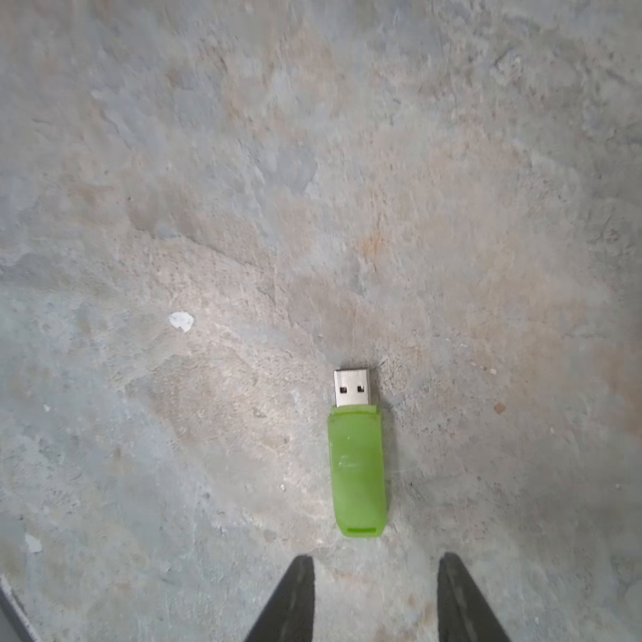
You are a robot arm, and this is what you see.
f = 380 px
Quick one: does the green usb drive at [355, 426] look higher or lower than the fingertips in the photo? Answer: higher
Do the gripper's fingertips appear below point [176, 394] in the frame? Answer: yes
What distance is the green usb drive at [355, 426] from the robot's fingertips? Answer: 4.4 cm
